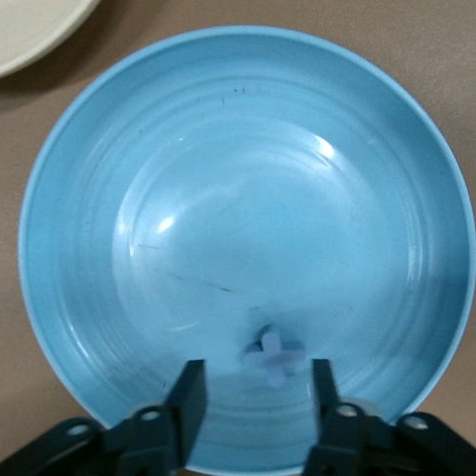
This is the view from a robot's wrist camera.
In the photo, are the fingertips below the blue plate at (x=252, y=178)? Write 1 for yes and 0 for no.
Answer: 1.
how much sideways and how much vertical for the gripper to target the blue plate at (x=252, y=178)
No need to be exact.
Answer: Move 0cm left and 9cm up to align with the blue plate.
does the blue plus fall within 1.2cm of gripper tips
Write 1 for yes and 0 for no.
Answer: 0
